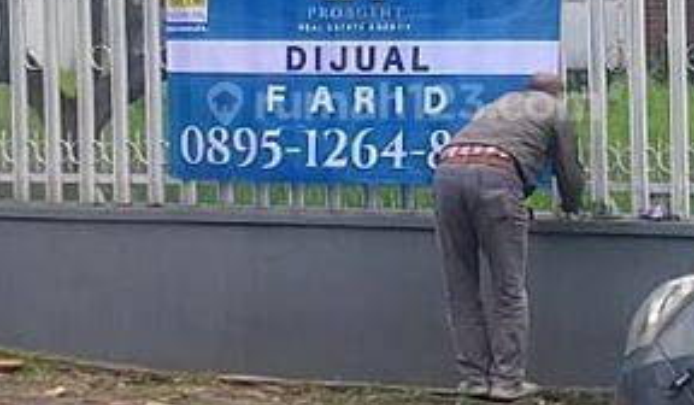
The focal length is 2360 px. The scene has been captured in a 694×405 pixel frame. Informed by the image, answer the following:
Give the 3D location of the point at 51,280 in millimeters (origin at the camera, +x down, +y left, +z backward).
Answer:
(398, 1506, -12105)

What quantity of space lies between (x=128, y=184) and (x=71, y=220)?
35 centimetres

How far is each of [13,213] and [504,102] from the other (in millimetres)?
2932

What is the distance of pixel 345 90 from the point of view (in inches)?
447

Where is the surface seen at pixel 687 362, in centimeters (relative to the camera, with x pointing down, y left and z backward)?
(49, -103, -714)

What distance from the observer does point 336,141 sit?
11.4 meters

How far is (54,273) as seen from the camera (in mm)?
12095

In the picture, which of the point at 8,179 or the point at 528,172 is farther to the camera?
the point at 8,179

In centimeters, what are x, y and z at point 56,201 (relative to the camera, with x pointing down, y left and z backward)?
(-1, 149, -1215)

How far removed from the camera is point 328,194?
11537 mm

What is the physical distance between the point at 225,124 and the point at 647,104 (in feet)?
7.06

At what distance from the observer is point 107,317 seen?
39.3 ft

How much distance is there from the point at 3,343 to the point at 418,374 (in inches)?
91.9

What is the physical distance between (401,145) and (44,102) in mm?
2018

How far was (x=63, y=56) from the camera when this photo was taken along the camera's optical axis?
11978 millimetres

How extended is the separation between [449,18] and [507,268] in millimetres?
1347

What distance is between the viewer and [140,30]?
1186 centimetres

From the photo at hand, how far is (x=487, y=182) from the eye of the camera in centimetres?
1032

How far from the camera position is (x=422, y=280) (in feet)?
37.0
